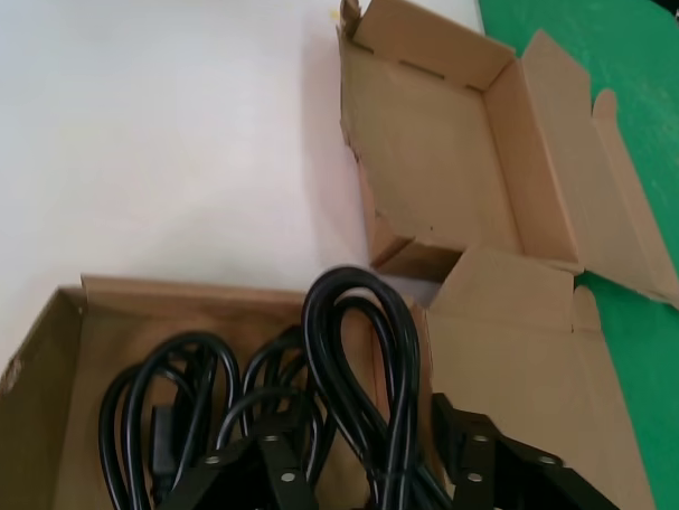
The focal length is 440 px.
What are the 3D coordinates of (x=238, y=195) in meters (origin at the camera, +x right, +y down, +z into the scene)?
(-0.070, -0.042, 0.305)

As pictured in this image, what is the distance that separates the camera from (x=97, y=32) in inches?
12.01

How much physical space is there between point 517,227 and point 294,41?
0.897 ft

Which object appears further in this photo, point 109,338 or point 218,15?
point 218,15

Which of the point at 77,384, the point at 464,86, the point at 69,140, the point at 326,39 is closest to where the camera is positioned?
the point at 77,384

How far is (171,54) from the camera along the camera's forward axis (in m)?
0.33

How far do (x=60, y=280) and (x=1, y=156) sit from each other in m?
0.08

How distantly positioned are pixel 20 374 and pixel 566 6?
83.8 centimetres

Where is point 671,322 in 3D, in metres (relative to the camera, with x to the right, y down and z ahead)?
(0.359, 0.073, 0.461)

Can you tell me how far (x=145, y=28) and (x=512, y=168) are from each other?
35.1cm

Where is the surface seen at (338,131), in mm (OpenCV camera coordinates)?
(-1, -105, 372)

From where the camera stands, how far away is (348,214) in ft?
1.12

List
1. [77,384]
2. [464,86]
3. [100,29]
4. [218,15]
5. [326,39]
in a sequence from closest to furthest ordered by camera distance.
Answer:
[77,384]
[100,29]
[218,15]
[326,39]
[464,86]

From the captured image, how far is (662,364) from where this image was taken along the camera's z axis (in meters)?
0.42

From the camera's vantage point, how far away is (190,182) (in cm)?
29.3

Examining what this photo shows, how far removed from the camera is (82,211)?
254 mm

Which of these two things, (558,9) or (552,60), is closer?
(552,60)

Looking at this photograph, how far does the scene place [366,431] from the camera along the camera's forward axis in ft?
0.63

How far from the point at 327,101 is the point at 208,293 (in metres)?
0.23

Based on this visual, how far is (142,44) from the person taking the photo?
0.32 metres

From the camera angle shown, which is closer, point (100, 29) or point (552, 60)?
point (100, 29)

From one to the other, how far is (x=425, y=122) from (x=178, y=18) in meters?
0.23

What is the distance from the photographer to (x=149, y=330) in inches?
9.40
